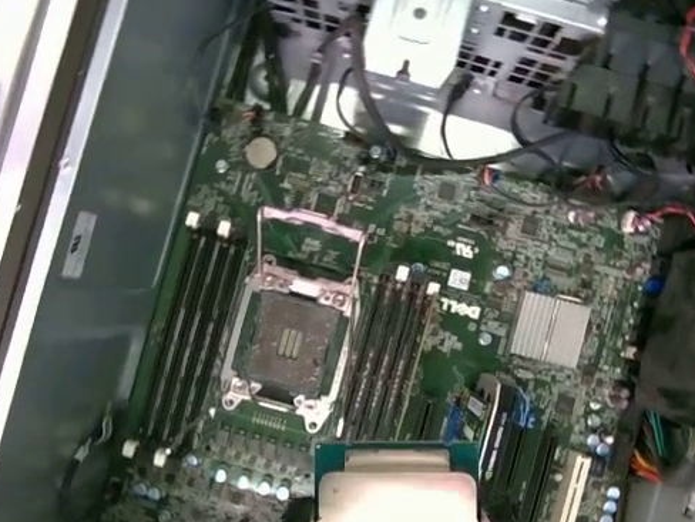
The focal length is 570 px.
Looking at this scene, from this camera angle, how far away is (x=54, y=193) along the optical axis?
8.75 inches

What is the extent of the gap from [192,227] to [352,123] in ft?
0.417

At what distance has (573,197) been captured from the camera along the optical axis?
36.4cm

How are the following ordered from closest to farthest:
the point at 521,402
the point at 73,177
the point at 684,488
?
the point at 73,177, the point at 684,488, the point at 521,402

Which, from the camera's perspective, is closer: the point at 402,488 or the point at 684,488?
the point at 402,488

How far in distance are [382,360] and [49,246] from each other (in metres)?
0.208

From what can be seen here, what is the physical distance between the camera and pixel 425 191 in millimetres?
372

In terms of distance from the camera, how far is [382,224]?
1.217 ft

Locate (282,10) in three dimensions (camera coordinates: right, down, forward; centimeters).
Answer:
(-4.2, -16.3, 37.7)

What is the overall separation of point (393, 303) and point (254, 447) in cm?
12.7

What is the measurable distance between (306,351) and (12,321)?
180 millimetres

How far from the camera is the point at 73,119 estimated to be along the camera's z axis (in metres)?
0.224

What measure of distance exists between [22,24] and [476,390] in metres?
0.400

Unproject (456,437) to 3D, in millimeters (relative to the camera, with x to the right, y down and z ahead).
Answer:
(69, 112, 351)

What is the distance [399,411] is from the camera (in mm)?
357

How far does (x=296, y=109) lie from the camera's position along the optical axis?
39.1 cm

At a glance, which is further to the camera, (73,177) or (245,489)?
(245,489)

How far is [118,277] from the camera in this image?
312 mm

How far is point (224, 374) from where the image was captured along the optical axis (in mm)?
363

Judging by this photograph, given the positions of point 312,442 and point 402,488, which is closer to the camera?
point 402,488

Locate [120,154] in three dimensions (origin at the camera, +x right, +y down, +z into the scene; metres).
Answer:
(-0.108, -0.050, 0.274)

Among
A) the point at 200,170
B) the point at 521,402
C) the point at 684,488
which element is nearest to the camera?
the point at 684,488

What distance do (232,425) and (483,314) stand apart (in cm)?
17.8
